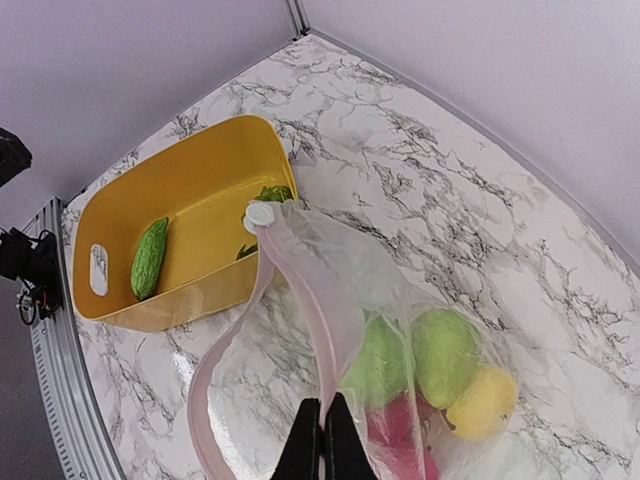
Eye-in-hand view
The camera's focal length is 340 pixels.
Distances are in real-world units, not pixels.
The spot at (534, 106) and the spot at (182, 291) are 481 mm apart.
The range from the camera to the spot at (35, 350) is 478 mm.
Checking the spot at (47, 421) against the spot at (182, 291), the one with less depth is the spot at (182, 291).
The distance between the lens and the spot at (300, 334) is 390 mm.
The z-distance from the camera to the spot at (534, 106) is 365 mm.
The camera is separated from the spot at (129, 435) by 372 mm.
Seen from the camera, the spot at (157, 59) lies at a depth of 615 mm.
